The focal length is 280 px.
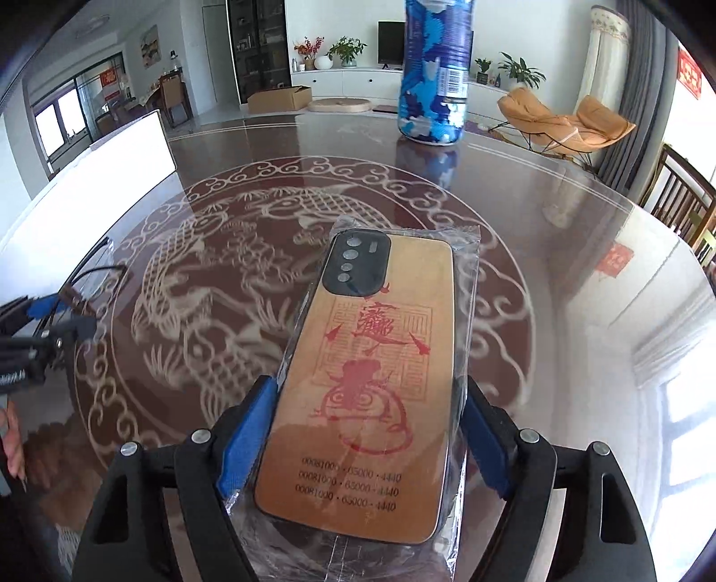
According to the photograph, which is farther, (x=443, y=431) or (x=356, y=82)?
(x=356, y=82)

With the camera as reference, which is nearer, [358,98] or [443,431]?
[443,431]

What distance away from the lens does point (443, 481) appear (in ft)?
0.261

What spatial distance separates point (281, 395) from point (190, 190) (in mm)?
294

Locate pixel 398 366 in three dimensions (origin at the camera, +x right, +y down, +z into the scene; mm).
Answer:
(13, 25, 107)

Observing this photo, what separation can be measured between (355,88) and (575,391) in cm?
290.2

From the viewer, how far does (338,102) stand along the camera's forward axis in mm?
2094

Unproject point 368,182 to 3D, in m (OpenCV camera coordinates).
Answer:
(0.003, -0.117, 0.249)

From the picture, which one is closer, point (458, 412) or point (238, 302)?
point (458, 412)

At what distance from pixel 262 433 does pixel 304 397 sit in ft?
0.074

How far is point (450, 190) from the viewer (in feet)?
0.801

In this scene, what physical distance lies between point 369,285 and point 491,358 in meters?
0.080

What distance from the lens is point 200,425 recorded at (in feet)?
0.379

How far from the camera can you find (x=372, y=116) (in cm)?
40.4

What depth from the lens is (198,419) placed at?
0.117 metres

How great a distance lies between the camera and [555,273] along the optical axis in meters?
0.183

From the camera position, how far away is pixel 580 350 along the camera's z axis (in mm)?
142

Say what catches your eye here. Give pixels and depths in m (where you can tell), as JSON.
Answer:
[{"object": "clear plastic sleeve", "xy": [467, 287]}, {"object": "tabletop", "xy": [559, 314], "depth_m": 0.159}, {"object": "phone case", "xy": [366, 381], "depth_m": 0.104}]
